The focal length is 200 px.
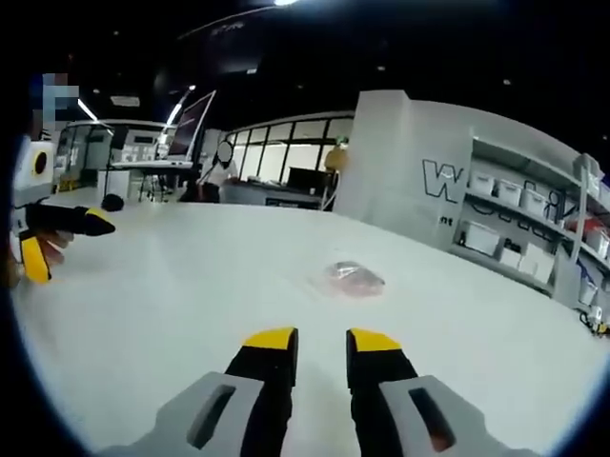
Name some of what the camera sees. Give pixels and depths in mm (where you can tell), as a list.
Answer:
- small clear resealable bag (347,278)
- white table (191,286): 185 mm

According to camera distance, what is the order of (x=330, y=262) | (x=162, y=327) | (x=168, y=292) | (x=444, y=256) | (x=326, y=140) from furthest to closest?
(x=326, y=140), (x=444, y=256), (x=330, y=262), (x=168, y=292), (x=162, y=327)

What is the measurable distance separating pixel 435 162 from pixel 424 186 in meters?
0.376

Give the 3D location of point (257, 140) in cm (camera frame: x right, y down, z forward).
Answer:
(-164.2, -268.1, 490.6)

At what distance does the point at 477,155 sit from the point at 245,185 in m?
2.908

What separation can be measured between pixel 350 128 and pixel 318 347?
4.091 m

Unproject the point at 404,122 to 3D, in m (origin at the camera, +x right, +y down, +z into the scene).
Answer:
(1.237, -1.638, 2.318)

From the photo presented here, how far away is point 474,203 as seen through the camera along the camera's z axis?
1.968 m

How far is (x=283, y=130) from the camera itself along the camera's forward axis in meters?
4.483

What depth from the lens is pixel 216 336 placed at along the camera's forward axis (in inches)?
5.25

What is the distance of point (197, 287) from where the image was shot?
18.8 centimetres

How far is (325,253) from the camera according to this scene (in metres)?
0.405

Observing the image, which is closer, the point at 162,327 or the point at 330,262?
the point at 162,327

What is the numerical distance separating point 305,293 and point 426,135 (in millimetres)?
2935

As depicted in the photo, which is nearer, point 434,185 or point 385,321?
point 385,321

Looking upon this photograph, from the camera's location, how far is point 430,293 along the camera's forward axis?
30.9 centimetres

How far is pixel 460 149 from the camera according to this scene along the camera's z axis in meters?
1.977

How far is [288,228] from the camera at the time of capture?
54.4 centimetres
